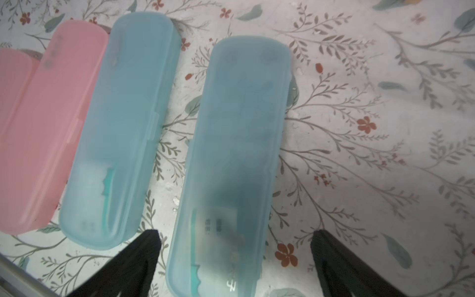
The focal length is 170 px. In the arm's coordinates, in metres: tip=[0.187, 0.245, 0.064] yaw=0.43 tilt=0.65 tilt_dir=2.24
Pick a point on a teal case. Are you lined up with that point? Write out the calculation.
Teal case: at (239, 144)
Going straight down, the gripper lands at: (244, 223)
Gap right in the picture ≈ -0.006 m
Gap up in the picture ≈ 0.062 m
Picture right, in the arm's axes = (cos(yaw), sin(yaw)) = (cos(0.43), sin(0.43)) = (0.909, 0.417)
Picture up, in the arm's axes = (-sin(yaw), cos(yaw)) = (-0.417, 0.909)
Move = gap right * picture right + gap up * picture up = -0.006 * (0.909, 0.417) + 0.062 * (-0.417, 0.909) = (-0.031, 0.054) m
Goal = tip + move = (0.187, 0.245) + (-0.031, 0.054) = (0.156, 0.299) m
Length of the move = sqrt((-0.031)^2 + 0.054^2) = 0.062 m
Lined up (within 0.02 m)? 0.062 >= 0.02, so no
